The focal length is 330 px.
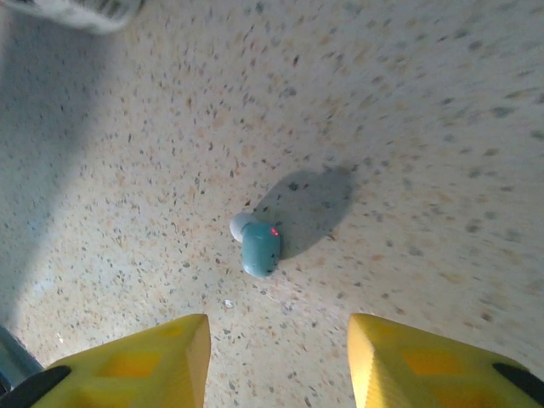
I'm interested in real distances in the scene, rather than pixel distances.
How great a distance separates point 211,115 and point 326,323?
10.2 cm

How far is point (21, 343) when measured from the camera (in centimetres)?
26.7

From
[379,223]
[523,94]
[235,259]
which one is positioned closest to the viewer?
[523,94]

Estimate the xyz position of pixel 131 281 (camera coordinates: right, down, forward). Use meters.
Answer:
(-0.080, 0.042, 0.188)

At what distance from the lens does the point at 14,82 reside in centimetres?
24.8

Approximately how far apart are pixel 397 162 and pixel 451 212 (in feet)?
0.076

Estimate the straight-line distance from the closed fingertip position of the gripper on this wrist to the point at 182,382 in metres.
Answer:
0.033

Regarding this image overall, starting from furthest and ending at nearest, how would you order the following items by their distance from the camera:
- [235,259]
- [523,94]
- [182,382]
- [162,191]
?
[162,191]
[235,259]
[523,94]
[182,382]

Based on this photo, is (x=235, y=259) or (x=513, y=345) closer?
(x=513, y=345)

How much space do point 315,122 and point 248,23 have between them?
0.054 meters

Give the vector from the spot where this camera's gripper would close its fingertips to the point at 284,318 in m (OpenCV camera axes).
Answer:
(0.003, 0.011, 0.044)

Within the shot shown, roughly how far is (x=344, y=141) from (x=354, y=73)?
2.4 centimetres

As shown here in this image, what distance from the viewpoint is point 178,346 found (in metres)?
0.071

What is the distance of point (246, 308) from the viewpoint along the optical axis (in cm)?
14.7

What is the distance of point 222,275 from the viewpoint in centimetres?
15.3

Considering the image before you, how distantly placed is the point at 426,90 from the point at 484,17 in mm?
24

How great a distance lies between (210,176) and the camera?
0.502ft

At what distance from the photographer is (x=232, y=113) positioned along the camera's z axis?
145 mm

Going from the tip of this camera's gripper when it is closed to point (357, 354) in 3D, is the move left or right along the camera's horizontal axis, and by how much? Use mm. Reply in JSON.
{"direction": "right", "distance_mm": 19}

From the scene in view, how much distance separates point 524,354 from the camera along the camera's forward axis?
9.5cm

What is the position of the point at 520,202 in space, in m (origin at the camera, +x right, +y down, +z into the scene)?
(0.071, -0.001, 0.094)

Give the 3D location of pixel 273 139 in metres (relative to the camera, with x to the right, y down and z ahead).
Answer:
(0.000, -0.027, 0.135)

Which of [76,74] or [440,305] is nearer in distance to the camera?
[440,305]

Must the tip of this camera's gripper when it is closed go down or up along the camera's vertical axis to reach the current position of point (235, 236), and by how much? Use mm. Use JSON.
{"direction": "up", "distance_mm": 23}

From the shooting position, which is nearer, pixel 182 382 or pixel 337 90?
pixel 182 382

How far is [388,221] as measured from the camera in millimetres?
113

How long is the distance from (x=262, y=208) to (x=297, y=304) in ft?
0.136
